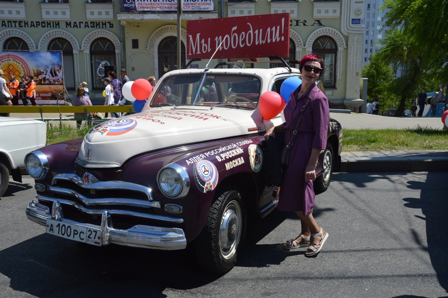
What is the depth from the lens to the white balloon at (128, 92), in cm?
619.1
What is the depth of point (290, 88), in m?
4.551
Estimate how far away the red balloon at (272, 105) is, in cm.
412.1
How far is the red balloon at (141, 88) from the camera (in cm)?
547.7
